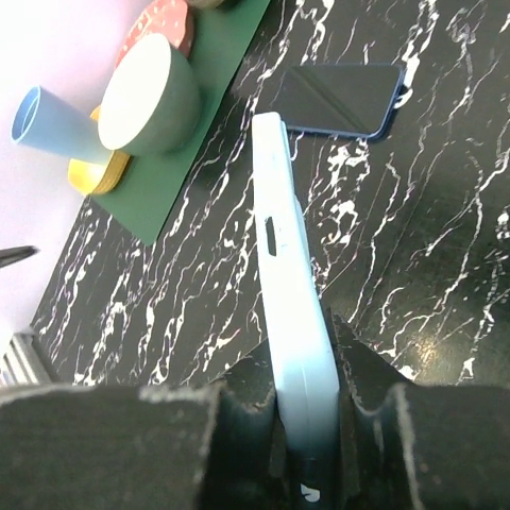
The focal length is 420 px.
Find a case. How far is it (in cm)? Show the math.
Location: (287, 308)
Edges: (265, 316), (321, 307)
Size in pixels = √((321 - 265)² + (316 - 307)²) = 57 px
Actual size ≈ 1.2 cm
Distance = focal length × actual size / size in pixels = 420 × 1.2 / 57 = 8.8 cm
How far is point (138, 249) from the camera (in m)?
0.57
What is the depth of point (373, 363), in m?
0.09
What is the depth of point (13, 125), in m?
0.60
